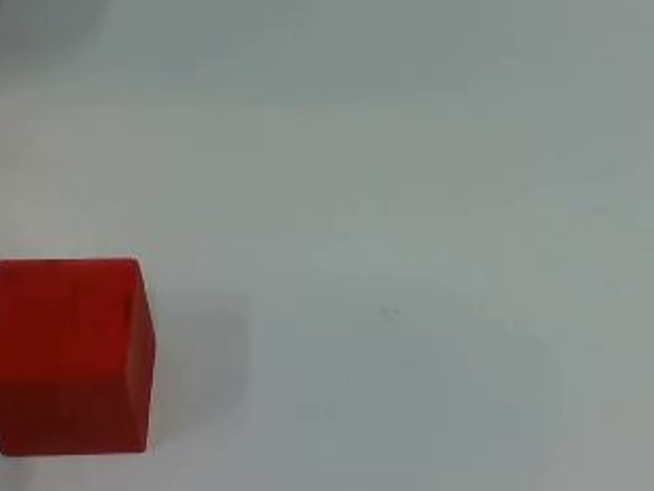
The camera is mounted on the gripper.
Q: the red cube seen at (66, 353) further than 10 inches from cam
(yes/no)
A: yes
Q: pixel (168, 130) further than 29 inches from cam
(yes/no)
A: no
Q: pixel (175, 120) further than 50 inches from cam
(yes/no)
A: no
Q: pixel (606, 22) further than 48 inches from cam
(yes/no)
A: no
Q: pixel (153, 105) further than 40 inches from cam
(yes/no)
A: no
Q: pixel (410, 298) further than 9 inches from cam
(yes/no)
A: yes
